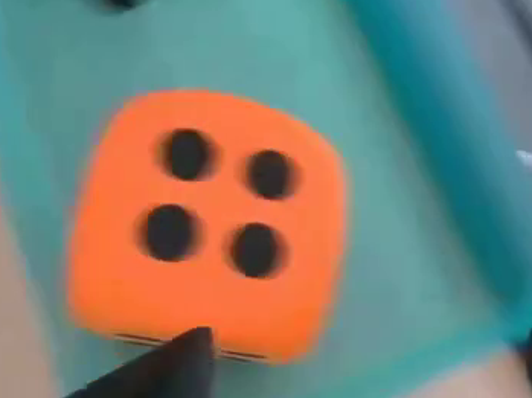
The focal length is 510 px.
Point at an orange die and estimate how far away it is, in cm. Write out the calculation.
Pixel: (208, 238)
Edge pixels: (81, 200), (343, 246)
Apparent size = sqrt((343 - 81)^2 + (246 - 200)^2) = 266 px
True size ≈ 7.8 cm
Depth = focal length * true size / apparent size = 510 * 7.8 / 266 = 15.0 cm
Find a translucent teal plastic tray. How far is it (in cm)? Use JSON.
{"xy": [343, 54], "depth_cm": 28.3}
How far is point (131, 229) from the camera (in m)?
0.142
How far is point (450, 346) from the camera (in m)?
0.268
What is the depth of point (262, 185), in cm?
15.7
